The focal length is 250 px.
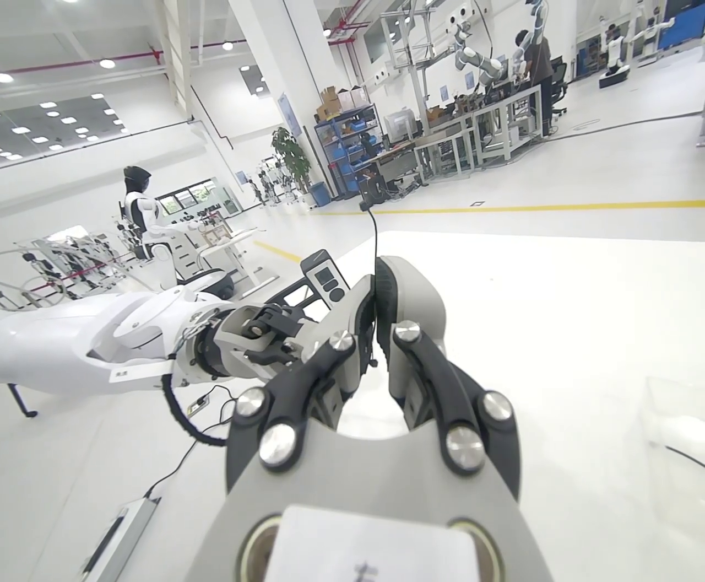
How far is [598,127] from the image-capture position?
10.739 ft

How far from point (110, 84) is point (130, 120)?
650 mm

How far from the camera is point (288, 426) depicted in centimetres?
6.1

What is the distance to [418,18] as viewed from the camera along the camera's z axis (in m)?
3.734

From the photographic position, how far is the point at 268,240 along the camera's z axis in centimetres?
454.1

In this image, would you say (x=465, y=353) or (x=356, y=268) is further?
(x=356, y=268)

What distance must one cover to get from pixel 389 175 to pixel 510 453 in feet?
14.226

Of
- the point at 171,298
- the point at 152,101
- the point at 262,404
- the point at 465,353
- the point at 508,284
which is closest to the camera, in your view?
the point at 262,404

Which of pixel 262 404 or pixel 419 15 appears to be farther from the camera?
pixel 419 15

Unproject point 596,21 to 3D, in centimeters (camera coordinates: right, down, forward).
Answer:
(385.1, -433.5, 420.3)

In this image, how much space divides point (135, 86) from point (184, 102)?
85.1 centimetres

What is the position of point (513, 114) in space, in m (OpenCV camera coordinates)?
(1.961, -2.223, 3.454)

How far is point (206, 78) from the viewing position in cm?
554.6

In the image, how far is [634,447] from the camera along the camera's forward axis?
210mm

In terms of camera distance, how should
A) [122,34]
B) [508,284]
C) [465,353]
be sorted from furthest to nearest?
[122,34]
[508,284]
[465,353]

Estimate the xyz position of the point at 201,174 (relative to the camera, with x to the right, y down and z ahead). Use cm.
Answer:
(-414.1, -234.8, 588.2)

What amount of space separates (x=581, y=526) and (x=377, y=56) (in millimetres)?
7659

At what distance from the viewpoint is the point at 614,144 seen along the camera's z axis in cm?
267.2

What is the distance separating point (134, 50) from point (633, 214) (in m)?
8.249

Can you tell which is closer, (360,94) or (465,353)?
(465,353)

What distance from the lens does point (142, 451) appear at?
52.88 inches

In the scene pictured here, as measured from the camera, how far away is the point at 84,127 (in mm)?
4698

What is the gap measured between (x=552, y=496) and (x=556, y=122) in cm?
546.7
